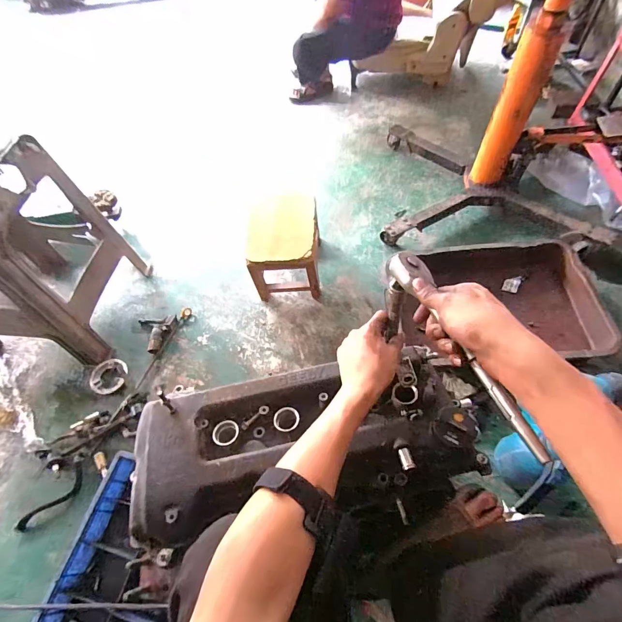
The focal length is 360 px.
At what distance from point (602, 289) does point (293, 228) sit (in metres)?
1.107

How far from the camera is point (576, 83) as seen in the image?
198.3cm

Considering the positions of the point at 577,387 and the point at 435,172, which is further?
the point at 435,172

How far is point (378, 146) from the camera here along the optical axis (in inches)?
69.71

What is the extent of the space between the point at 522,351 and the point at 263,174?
1.644 m

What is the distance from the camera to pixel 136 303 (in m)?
1.385

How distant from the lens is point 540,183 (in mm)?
1561

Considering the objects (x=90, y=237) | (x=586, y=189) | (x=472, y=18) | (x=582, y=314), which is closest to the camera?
(x=582, y=314)

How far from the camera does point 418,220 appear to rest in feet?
4.381

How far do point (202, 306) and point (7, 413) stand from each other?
68.6 centimetres

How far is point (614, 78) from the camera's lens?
1.774 m

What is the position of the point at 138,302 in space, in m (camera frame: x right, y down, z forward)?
(-0.668, -0.035, 1.391)

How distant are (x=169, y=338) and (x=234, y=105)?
5.081 ft

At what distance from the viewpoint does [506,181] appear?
139.2cm

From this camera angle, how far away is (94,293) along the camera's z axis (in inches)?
45.78

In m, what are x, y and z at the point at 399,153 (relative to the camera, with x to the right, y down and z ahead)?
(0.430, -0.765, 1.738)

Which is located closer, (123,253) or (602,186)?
(123,253)

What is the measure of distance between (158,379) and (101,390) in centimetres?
17.7

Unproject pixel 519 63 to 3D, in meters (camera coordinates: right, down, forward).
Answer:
(0.635, -0.754, 1.094)

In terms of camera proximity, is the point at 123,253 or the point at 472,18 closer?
the point at 123,253

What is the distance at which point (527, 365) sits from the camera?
28.0cm

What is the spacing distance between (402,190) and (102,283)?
1.250 metres

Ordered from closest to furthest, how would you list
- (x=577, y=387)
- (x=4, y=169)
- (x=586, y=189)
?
(x=577, y=387), (x=4, y=169), (x=586, y=189)
